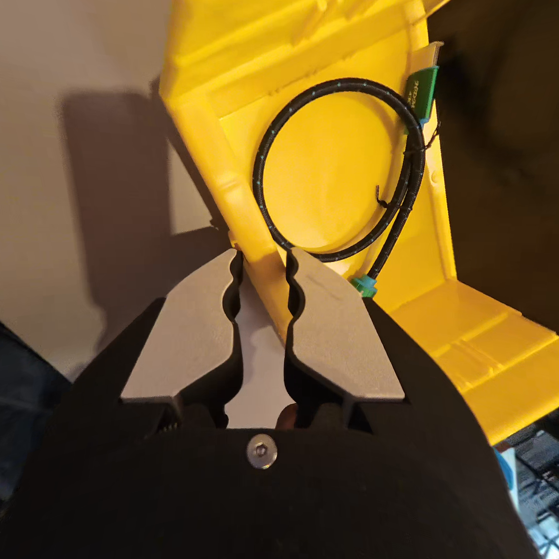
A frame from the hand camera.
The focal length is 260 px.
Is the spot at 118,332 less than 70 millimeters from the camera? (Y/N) N.
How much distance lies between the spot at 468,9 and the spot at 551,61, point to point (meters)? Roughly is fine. 0.05 meters or so.
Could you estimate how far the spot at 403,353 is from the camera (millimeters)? That's 77 millimeters.
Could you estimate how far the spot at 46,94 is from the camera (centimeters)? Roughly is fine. The depth is 12 centimeters.
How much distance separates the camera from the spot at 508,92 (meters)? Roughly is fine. Roughly 0.14 meters.
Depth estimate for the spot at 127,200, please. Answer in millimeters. Depth: 144 millimeters.
